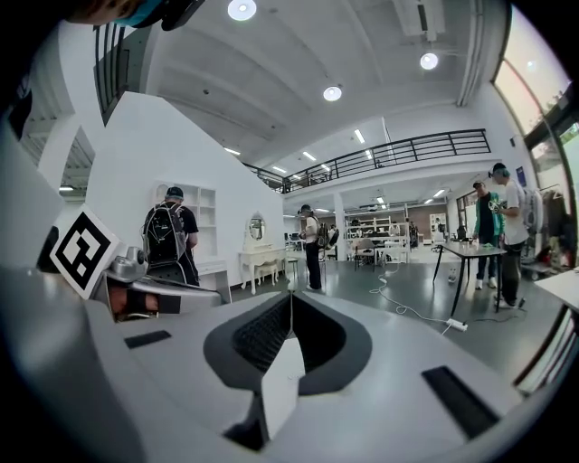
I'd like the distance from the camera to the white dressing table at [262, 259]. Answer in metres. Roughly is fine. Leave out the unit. 2.7
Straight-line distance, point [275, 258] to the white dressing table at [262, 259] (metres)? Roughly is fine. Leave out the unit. 0.4
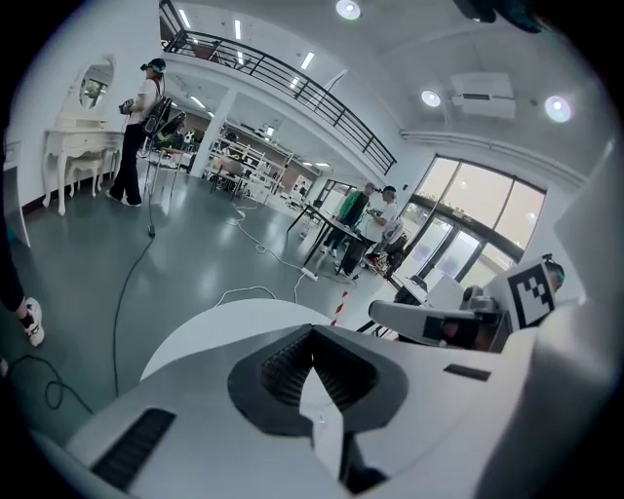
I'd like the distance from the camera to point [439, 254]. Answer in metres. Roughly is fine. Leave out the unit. 3.1
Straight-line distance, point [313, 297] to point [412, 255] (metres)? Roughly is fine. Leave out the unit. 3.6
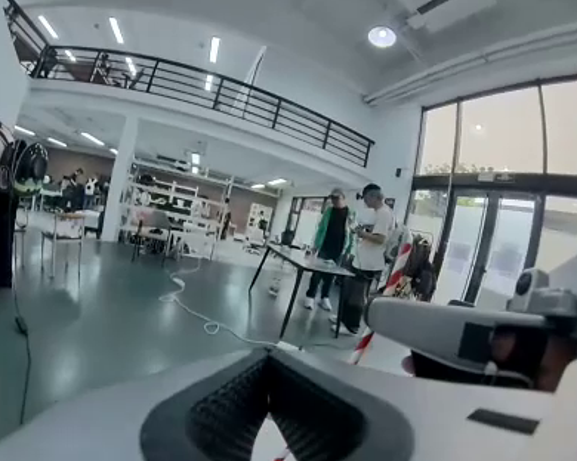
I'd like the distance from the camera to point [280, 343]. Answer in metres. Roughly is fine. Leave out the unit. 1.9
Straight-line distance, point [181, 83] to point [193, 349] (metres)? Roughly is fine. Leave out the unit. 4.9
